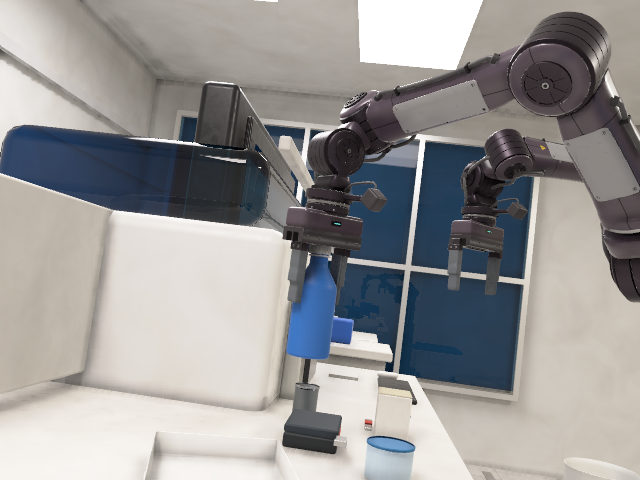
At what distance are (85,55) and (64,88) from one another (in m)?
0.461

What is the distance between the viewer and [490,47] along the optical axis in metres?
3.787

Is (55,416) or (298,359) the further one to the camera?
(298,359)

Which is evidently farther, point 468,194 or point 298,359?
point 298,359

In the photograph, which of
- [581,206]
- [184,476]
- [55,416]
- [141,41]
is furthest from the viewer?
[581,206]

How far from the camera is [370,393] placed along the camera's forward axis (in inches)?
87.68

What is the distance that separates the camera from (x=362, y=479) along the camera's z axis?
1.189m

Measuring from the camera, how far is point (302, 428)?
1346mm

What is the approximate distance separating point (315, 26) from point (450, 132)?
1746 millimetres

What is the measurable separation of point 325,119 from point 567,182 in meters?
2.154

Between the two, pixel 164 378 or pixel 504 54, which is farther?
pixel 164 378

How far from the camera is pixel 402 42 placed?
385.3 centimetres

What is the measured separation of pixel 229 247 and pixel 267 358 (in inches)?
13.73

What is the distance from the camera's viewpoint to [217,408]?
5.422ft

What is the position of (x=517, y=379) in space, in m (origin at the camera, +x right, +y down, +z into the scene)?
(1.611, 1.138, 4.680)

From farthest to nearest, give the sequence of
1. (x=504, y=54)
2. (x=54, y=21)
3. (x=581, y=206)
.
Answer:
(x=581, y=206), (x=54, y=21), (x=504, y=54)

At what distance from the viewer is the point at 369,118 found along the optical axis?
2.661 feet

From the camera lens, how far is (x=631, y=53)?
3.619 m

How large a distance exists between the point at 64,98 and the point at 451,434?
391.6cm

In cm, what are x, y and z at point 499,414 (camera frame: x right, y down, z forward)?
(149.0, 144.8, 476.2)

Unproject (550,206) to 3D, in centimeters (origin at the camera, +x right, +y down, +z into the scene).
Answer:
(196.2, -28.5, 488.4)

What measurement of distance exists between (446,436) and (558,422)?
3561mm

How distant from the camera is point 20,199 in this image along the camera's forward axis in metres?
1.316
